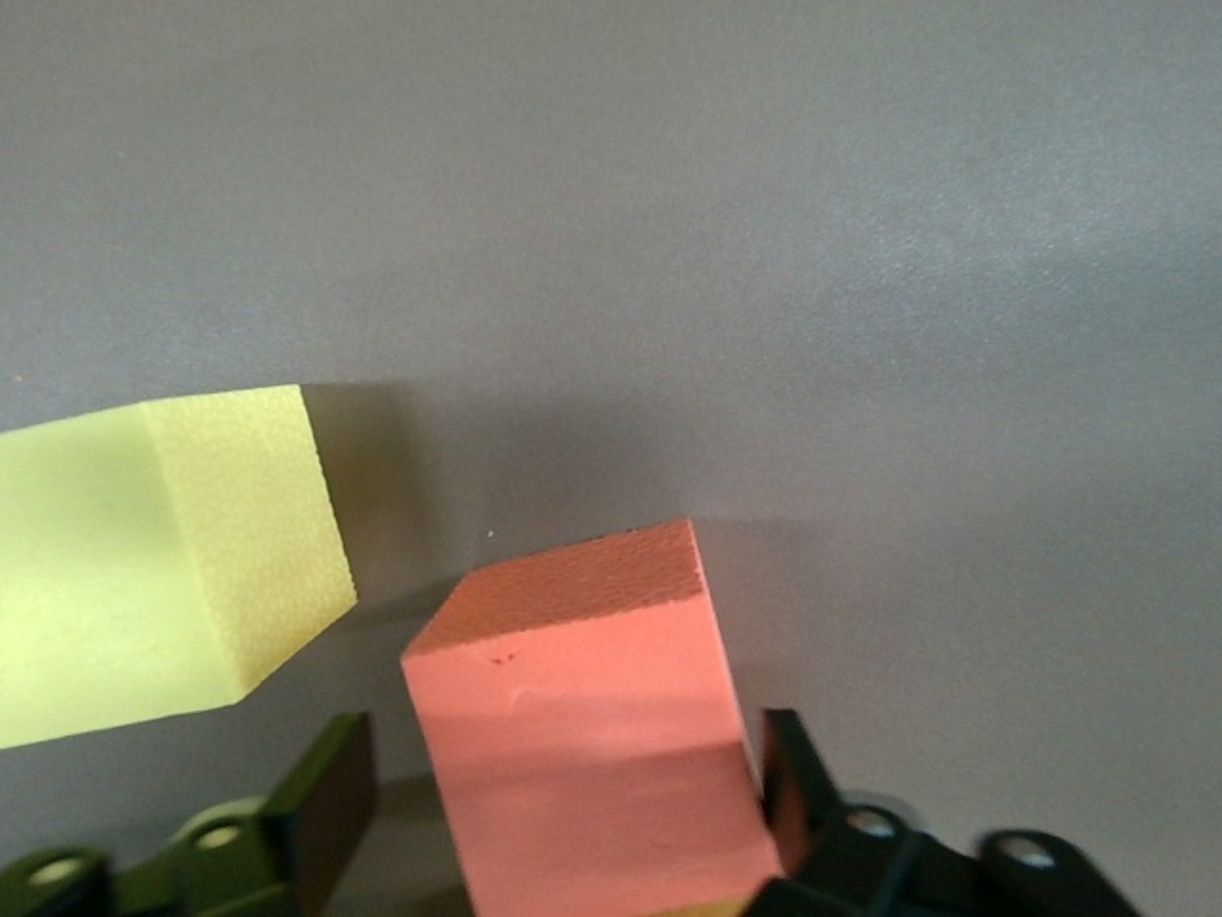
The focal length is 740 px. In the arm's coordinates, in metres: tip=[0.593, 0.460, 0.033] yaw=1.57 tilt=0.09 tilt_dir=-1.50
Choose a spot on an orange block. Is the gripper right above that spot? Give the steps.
Orange block: pixel (573, 726)
Going straight down, the gripper lands at: (566, 730)
Offset right in the picture ≈ 0.005 m
Offset up in the picture ≈ 0.013 m
Picture right, in the arm's axes = (cos(yaw), sin(yaw)) = (cos(1.57), sin(1.57)) = (0.001, 1.000)
Picture up, in the arm's axes = (-sin(yaw), cos(yaw)) = (-1.000, 0.001)
Move = offset right · picture right + offset up · picture up = 0.005 · (0.001, 1.000) + 0.013 · (-1.000, 0.001) = (-0.013, 0.005) m
Goal = tip + move = (0.593, 0.460) + (-0.013, 0.005) = (0.580, 0.465) m
Length of the move = √((-0.013)² + 0.005²) = 0.014 m
Lined up (within 0.02 m)? 0.014 < 0.02, so yes
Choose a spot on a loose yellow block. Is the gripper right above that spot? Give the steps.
Loose yellow block: pixel (153, 564)
Going straight down, the gripper lands at: (566, 730)
Offset right in the picture ≈ -0.073 m
Offset up in the picture ≈ 0.044 m
Picture right, in the arm's axes = (cos(yaw), sin(yaw)) = (cos(1.57), sin(1.57)) = (0.001, 1.000)
Picture up, in the arm's axes = (-sin(yaw), cos(yaw)) = (-1.000, 0.001)
Move = offset right · picture right + offset up · picture up = -0.073 · (0.001, 1.000) + 0.044 · (-1.000, 0.001) = (-0.044, -0.073) m
Goal = tip + move = (0.593, 0.460) + (-0.044, -0.073) = (0.549, 0.387) m
Length of the move = √((-0.044)² + (-0.073)²) = 0.085 m
Lined up (within 0.02 m)? 0.085 ≥ 0.02, so no
